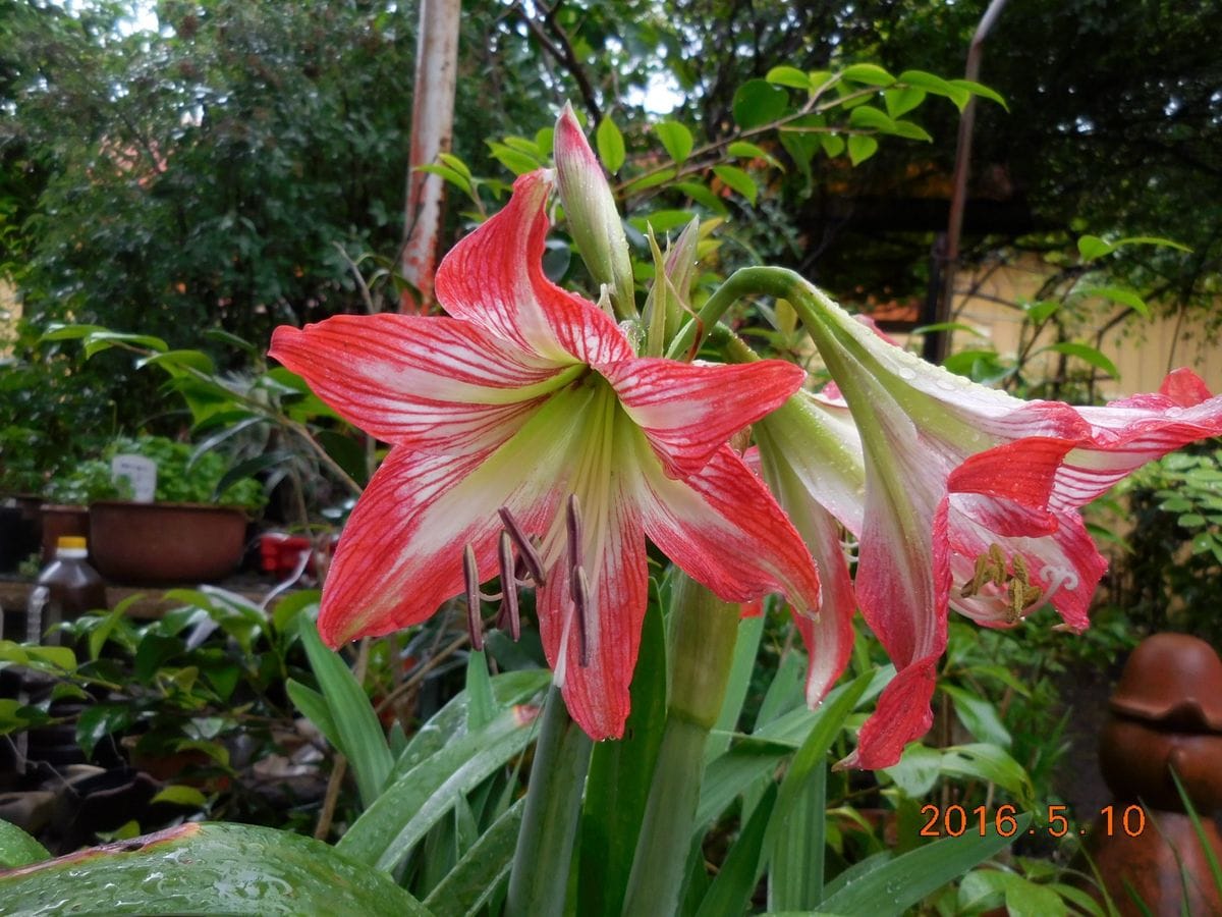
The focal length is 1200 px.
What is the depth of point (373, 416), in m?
0.339
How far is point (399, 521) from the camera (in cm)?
35.6
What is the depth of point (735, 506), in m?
0.332
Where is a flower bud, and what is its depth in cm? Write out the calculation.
Position in the image: (592, 213)
Edge pixels: (564, 105), (625, 316)
Span in pixels = sqrt((625 - 564)^2 + (316 - 105)^2) = 220 px
Real span: about 6.1 cm
Distance = focal length * real span / span in pixels = 1200 * 6.1 / 220 = 33.3 cm
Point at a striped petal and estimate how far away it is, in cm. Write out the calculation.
Position in the image: (420, 378)
Edge pixels: (270, 351), (539, 399)
Span in pixels = sqrt((539 - 270)^2 + (399 - 351)^2) = 273 px
Real span: about 7.8 cm
Distance = focal length * real span / span in pixels = 1200 * 7.8 / 273 = 34.3 cm
